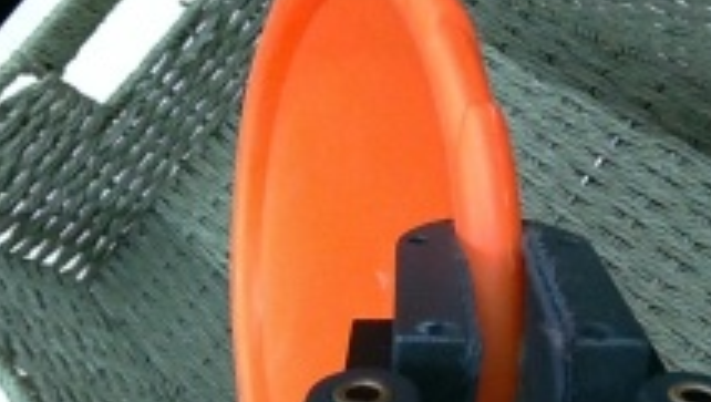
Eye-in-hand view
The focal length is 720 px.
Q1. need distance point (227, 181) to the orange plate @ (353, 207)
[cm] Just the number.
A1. 19.8

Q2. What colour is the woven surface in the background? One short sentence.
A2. The woven surface is greyish green.

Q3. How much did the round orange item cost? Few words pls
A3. Can't tell from the photo.

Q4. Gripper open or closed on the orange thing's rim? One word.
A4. Closed

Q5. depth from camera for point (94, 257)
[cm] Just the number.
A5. 39.0

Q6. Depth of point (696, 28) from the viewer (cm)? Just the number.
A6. 26.9

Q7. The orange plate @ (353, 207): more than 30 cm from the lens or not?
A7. No

